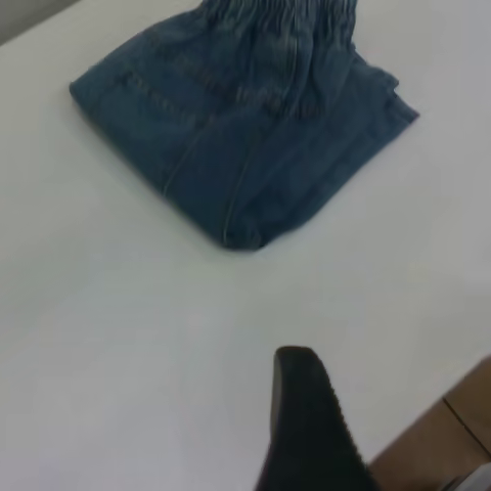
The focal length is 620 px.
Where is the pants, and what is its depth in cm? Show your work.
Pixel: (242, 133)
Edge pixels: (149, 182), (354, 25)
Size in the image = √((354 - 149)² + (182 - 25)²) = 258 px
Physical size ≈ 26.0 cm
Distance from the camera = focal length · physical size / size in the image = 620 · 26.0 / 258 = 62.5 cm
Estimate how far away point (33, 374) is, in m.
0.56
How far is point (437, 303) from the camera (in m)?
0.59
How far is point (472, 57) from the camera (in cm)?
71.3
